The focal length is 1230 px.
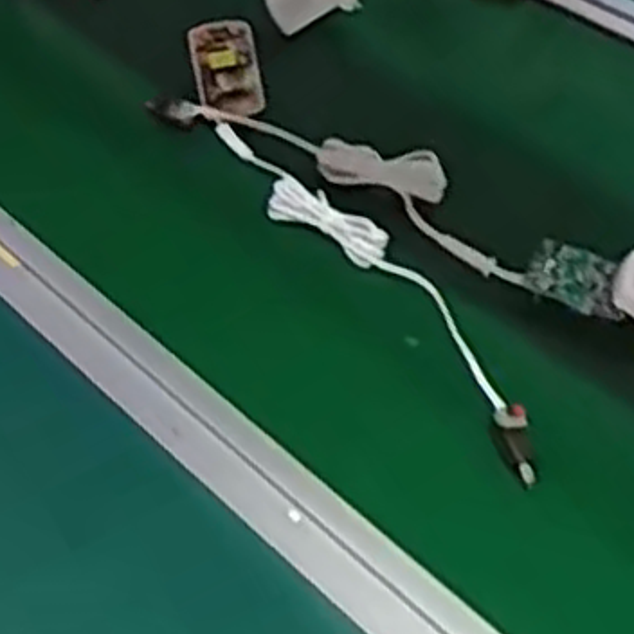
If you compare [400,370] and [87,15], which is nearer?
[400,370]

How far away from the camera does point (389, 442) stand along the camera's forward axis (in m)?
0.62

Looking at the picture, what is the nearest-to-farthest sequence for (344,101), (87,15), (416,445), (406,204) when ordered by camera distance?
(416,445)
(406,204)
(344,101)
(87,15)

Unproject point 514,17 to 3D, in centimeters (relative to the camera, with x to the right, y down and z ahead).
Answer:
(14.0, -21.2, 86.2)

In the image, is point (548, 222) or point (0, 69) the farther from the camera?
point (0, 69)

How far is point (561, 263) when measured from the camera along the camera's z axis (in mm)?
665

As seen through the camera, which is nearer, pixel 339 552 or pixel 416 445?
pixel 339 552

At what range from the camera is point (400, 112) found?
0.81 m

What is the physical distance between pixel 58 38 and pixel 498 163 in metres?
0.40

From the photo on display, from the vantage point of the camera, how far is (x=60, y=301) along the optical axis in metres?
0.66

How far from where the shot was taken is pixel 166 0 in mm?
951

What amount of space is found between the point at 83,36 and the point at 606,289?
496mm

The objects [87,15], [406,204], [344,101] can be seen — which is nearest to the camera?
[406,204]

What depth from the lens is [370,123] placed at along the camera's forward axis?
78.8cm

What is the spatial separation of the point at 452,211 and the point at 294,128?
11.7cm

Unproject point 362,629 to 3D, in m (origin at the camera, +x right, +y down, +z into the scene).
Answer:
(0.019, 0.129, 0.531)

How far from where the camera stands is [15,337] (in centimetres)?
62.8

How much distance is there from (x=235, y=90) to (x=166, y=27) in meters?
0.23

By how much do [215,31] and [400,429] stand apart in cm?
29.6

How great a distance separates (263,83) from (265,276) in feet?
0.48

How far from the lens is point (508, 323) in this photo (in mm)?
657

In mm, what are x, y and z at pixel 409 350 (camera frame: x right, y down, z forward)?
(47, 17, 642)

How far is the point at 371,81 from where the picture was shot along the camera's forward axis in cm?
82.7
